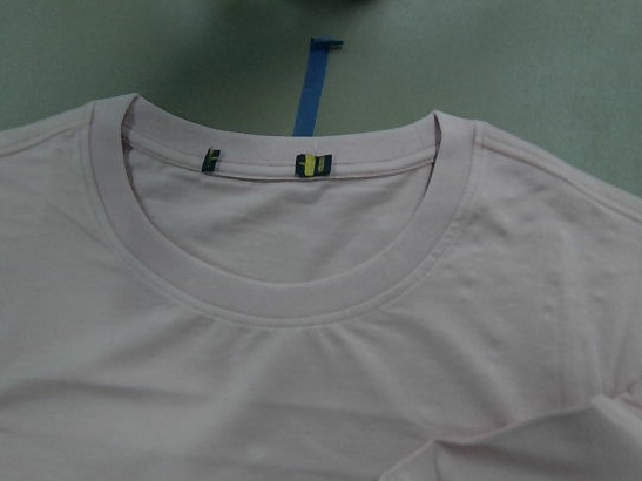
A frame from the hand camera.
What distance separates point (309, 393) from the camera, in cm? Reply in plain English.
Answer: The camera is separated from point (309, 393) by 23.0 cm.
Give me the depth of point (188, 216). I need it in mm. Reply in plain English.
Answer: Looking through the camera, point (188, 216) is about 262 mm away.
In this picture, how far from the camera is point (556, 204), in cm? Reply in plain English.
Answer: Point (556, 204) is at a depth of 24.3 cm.
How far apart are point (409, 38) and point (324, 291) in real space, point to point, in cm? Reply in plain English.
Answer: A straight line from point (409, 38) to point (324, 291) would be 14.1 cm long.
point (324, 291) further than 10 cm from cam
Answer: yes
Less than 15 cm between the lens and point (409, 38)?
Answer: no
